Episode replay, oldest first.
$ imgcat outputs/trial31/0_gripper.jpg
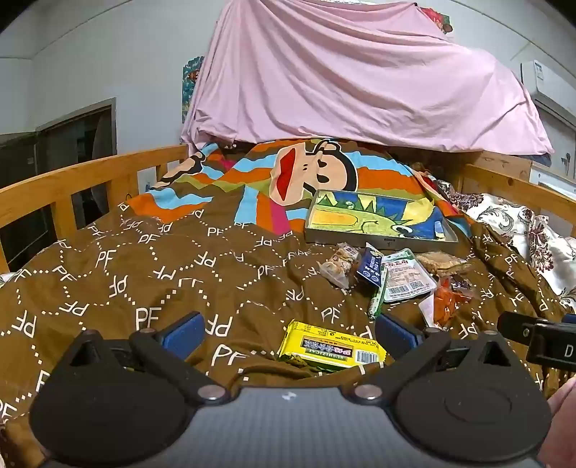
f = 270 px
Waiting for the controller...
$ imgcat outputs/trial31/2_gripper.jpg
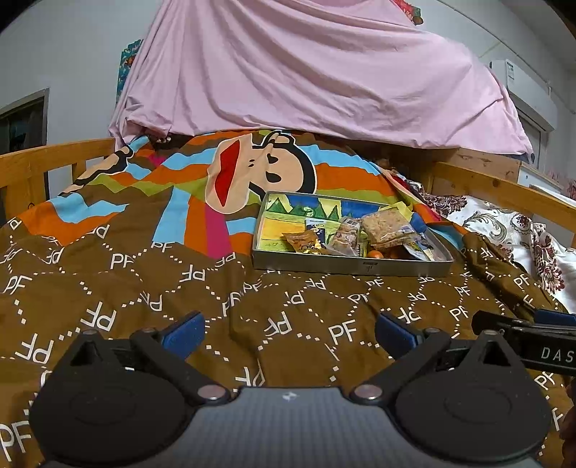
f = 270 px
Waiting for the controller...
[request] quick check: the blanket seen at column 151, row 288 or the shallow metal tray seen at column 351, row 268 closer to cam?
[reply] blanket
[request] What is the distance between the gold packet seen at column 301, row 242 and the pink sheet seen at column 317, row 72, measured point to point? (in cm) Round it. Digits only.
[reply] 64
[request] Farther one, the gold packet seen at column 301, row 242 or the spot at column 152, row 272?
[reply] gold packet seen at column 301, row 242
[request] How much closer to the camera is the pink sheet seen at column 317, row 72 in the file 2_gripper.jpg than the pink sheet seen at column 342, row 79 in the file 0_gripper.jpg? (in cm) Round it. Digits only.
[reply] 15
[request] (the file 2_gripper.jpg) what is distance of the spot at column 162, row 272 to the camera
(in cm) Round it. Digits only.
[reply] 30
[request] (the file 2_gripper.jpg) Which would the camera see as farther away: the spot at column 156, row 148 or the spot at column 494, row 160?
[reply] spot at column 156, row 148
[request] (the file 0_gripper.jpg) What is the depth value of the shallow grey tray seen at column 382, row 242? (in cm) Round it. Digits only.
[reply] 54
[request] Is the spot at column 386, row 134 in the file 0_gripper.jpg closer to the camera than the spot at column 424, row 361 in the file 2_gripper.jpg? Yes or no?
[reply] no
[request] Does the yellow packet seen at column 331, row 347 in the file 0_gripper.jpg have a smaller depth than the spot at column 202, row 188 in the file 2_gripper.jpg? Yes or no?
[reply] yes
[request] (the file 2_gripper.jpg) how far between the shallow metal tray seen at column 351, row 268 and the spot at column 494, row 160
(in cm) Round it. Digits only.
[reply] 61
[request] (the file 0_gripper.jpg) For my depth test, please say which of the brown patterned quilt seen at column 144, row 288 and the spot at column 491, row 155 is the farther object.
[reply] spot at column 491, row 155
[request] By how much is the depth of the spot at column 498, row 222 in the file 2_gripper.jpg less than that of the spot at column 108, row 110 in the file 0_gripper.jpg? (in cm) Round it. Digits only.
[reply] 67
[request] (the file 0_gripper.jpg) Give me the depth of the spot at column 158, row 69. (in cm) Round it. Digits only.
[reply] 108
